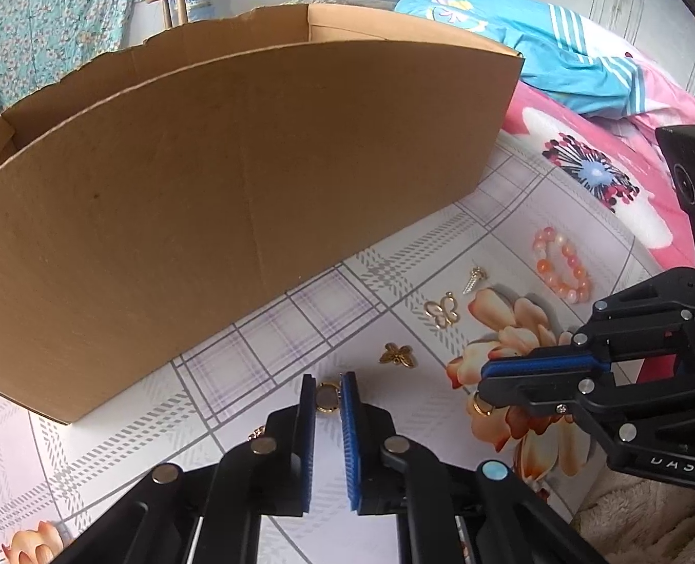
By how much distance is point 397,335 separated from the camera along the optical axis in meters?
0.14

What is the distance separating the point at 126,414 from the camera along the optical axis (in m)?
0.11

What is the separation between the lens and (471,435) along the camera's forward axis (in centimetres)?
11.9

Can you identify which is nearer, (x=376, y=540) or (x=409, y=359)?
(x=376, y=540)

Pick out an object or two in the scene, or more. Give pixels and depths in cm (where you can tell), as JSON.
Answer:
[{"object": "big cardboard box", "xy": [231, 211], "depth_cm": 9.4}, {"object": "small gold ring charm", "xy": [326, 398]}]

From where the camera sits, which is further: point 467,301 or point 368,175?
point 467,301

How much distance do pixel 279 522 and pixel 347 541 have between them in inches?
1.07

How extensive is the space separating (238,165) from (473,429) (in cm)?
13.6

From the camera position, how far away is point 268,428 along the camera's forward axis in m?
0.08

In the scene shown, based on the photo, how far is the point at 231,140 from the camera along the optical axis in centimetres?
7.5

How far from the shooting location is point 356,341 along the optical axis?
14.1 centimetres

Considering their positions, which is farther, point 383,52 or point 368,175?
point 368,175

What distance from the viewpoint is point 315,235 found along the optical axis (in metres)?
0.14

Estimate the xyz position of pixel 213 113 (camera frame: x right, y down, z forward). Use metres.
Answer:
(-0.032, -0.043, 0.065)

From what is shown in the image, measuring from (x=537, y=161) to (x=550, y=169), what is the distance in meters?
0.01

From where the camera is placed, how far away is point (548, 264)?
0.18 m

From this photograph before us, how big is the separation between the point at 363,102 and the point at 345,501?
0.14 m

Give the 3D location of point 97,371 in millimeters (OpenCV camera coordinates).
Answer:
(-99, 34, 93)
